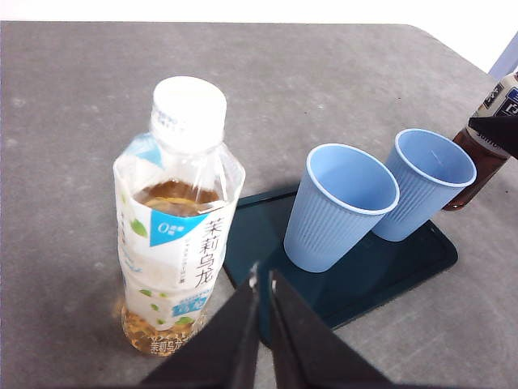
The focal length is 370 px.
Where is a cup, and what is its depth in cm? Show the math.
Location: (348, 190)
Endpoints: (284, 243), (374, 158)
Size in the image = sqrt((374 - 284)^2 + (243 - 158)^2) = 124 px
Actual size: about 12.0 cm
Distance from the camera = focal length * actual size / size in the image = 370 * 12.0 / 124 = 35.8 cm
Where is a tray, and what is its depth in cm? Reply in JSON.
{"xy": [380, 269], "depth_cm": 39.4}
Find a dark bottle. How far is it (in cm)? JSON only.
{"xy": [488, 156], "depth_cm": 40.6}
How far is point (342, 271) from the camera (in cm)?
37.9
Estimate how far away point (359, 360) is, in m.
0.073
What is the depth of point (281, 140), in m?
0.513
